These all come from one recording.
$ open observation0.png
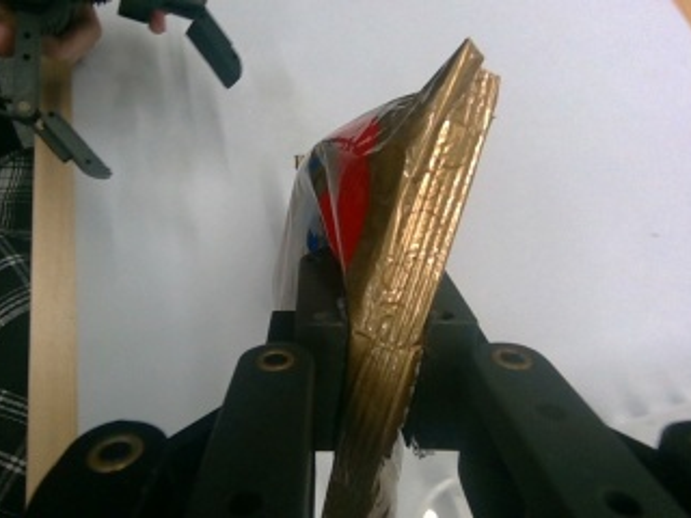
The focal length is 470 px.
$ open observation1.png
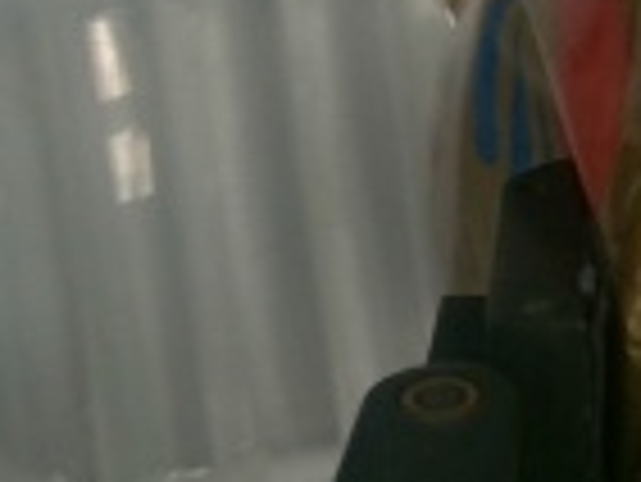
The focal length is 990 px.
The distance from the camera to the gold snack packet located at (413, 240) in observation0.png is 79 mm.
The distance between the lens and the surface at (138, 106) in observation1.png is 267 mm.
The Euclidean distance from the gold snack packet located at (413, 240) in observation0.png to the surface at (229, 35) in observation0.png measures 333 mm.
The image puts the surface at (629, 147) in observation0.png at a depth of 348 mm.
